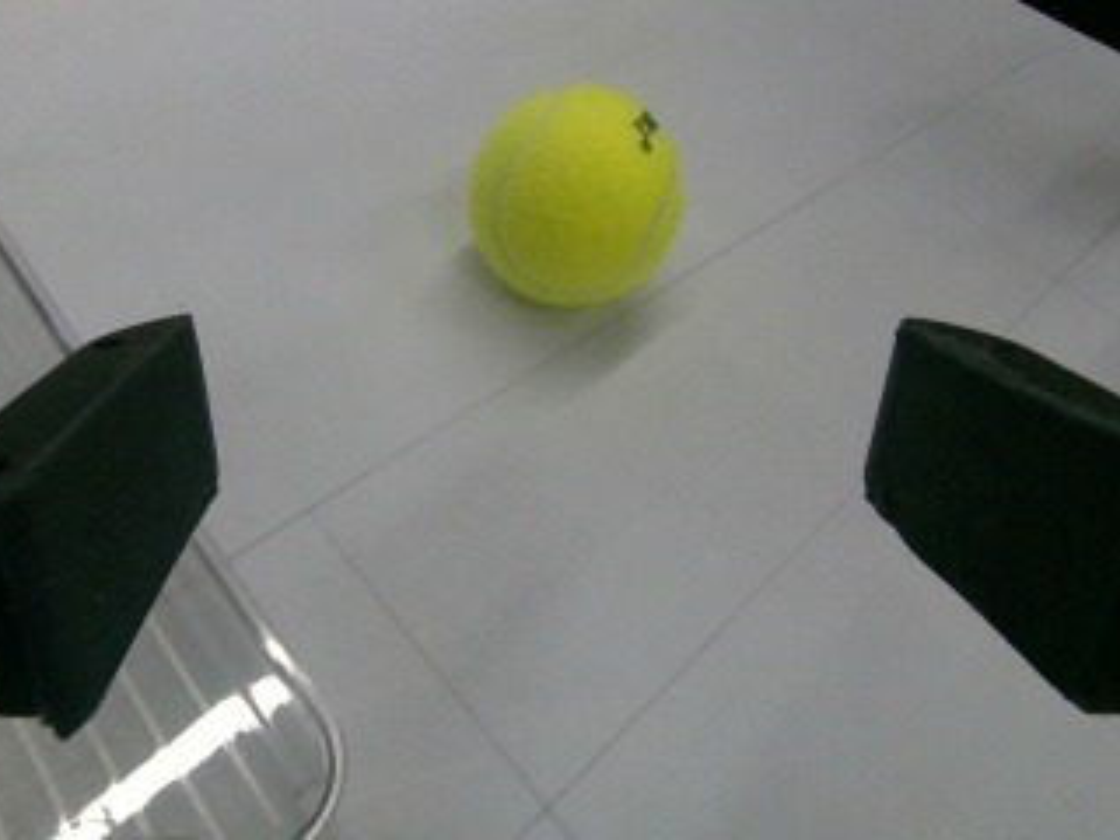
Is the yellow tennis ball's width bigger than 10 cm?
no

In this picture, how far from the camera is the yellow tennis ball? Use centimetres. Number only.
20.9

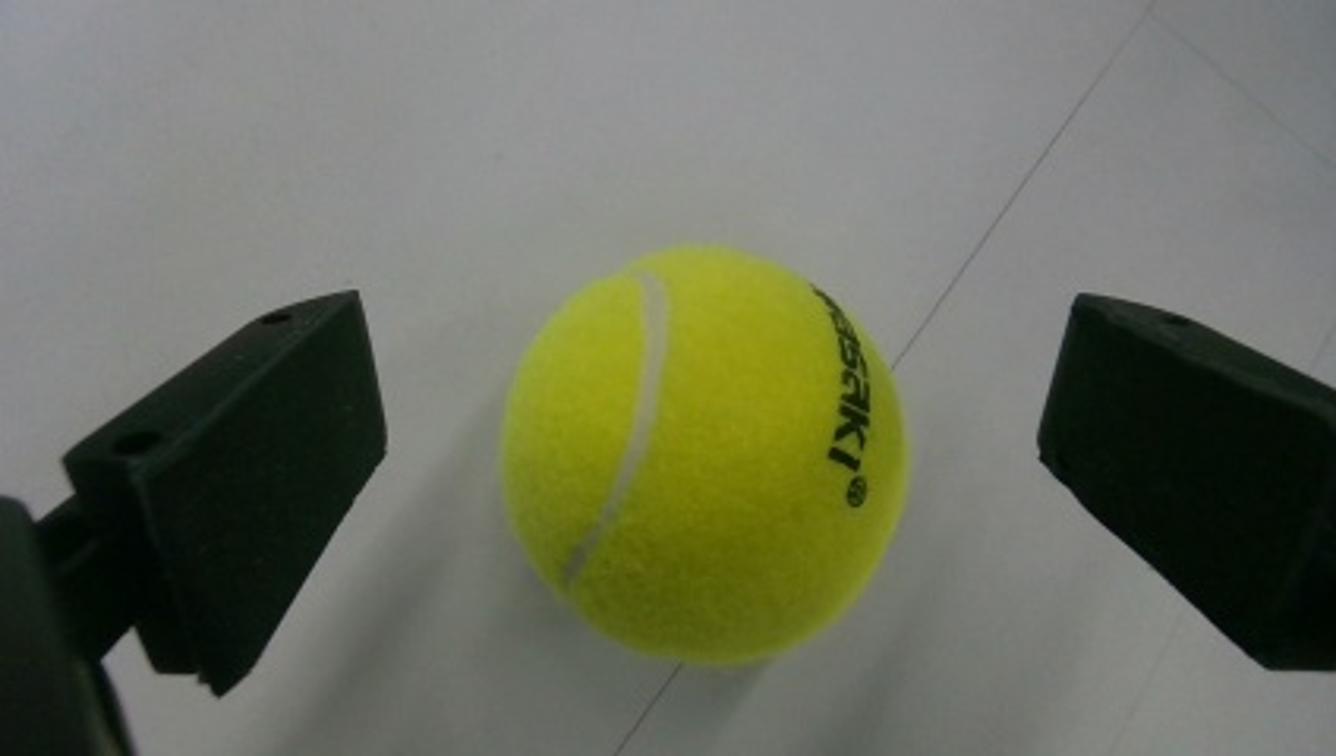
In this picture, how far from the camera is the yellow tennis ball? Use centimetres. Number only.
8.3

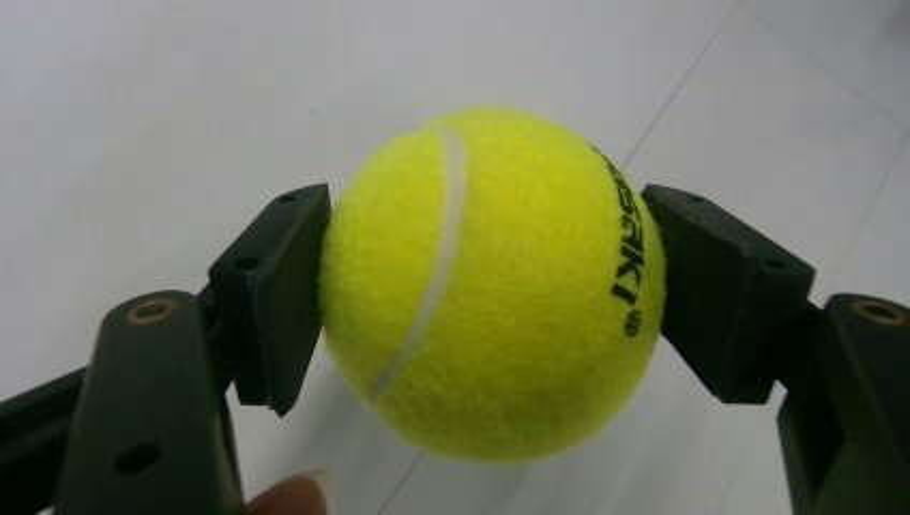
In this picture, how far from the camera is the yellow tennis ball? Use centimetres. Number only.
5.8

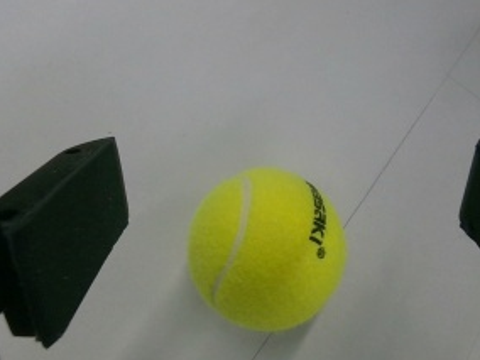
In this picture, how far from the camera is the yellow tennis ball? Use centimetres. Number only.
12.5

